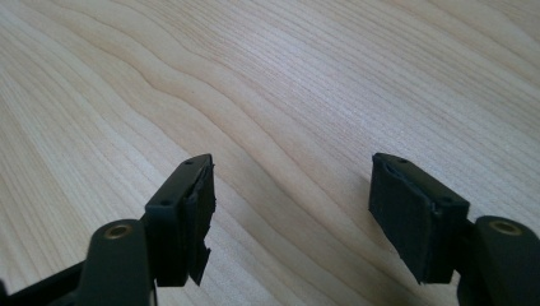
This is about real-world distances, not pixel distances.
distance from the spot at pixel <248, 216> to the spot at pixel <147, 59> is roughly 4.1 inches
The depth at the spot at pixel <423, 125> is 4.5 inches.
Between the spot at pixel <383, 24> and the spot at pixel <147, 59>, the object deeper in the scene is the spot at pixel <147, 59>.
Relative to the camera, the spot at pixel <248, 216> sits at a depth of 4.6 inches.
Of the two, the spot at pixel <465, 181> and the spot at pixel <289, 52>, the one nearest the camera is the spot at pixel <465, 181>.
